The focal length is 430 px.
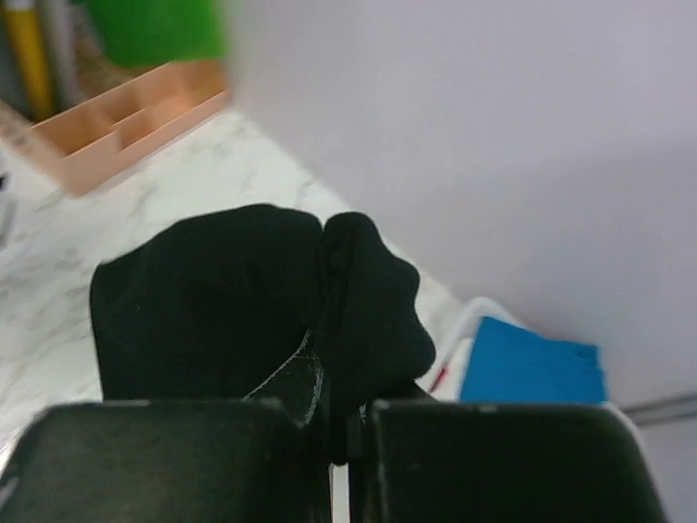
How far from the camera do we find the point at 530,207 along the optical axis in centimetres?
58.9

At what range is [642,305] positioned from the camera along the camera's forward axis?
0.583m

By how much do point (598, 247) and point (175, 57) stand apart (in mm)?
698

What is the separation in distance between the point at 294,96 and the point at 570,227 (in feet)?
1.543

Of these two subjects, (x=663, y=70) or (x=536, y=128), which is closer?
(x=663, y=70)

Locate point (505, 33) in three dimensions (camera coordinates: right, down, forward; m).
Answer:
(0.179, -0.257, 0.473)

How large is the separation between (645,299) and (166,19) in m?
0.805

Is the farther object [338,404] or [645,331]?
[645,331]

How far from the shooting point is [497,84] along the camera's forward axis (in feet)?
1.685

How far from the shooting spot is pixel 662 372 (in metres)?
0.629

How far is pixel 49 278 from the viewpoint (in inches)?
21.71

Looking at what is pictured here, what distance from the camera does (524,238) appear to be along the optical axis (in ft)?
2.047

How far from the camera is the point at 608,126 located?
473mm

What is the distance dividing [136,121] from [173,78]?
0.104m

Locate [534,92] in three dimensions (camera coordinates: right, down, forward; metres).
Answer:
(0.220, -0.200, 0.495)

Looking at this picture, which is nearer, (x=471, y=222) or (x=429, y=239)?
(x=471, y=222)

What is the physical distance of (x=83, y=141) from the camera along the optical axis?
2.080 feet

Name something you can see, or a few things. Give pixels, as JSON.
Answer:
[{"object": "black cloth", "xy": [261, 311]}]
